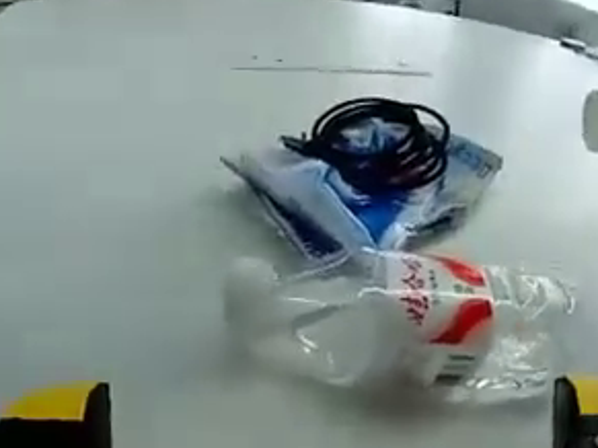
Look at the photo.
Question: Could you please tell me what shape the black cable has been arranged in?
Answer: A round coil

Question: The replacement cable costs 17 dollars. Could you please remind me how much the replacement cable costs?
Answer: The replacement cable costs 17 dollars.

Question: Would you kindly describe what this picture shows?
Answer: A clear plastic bottle with a red and white label lies on a pale surface in front of a blue and white plastic package with a coiled black cable on top, with yellow and black gripper tips at the bottom edges.

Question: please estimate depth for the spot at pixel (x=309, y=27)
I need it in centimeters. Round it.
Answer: 73 centimeters

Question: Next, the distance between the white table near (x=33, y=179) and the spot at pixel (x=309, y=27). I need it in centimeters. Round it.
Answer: 60 centimeters

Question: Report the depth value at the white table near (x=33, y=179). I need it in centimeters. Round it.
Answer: 28 centimeters

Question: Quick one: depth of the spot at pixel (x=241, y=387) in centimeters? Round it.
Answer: 18 centimeters

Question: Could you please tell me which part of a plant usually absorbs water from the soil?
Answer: The roots usually absorb water from the soil.

